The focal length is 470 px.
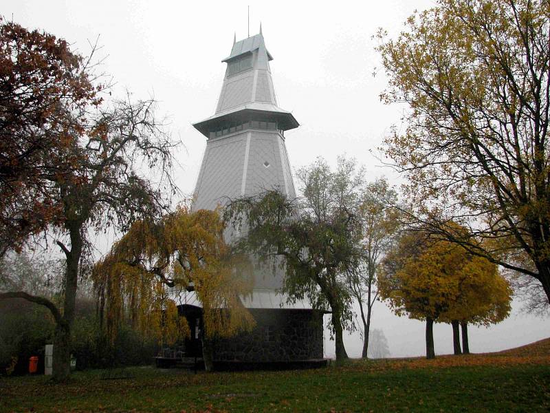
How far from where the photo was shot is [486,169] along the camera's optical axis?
9531mm

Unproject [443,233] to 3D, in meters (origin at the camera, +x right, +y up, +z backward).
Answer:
(3.64, -0.59, -10.12)

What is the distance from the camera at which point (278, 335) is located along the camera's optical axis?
1883 cm

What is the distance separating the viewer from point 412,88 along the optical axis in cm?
1023

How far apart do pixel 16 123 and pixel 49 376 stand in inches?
561

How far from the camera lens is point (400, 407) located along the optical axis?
7.98m

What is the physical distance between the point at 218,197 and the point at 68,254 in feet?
34.2

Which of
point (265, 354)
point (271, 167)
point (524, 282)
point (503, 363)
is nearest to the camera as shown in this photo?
point (503, 363)

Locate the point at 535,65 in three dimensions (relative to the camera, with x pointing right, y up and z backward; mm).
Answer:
(5317, 2873, -9586)

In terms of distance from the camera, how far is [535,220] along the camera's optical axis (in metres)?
9.19

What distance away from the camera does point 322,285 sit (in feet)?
51.7

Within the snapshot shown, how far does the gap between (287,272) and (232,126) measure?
1167 cm

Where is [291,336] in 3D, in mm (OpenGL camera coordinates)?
(655, -5281, -19016)

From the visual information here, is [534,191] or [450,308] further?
[450,308]

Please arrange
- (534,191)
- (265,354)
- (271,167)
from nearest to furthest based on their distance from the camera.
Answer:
(534,191), (265,354), (271,167)

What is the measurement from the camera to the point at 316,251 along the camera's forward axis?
51.5 feet

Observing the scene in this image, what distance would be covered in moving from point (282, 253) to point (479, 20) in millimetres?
9205

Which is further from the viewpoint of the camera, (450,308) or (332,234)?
(450,308)

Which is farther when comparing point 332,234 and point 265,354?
point 265,354

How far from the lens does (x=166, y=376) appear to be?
15.4 m

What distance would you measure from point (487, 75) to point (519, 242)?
12.0 feet

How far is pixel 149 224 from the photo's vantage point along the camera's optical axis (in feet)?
36.5

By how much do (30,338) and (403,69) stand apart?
17955mm
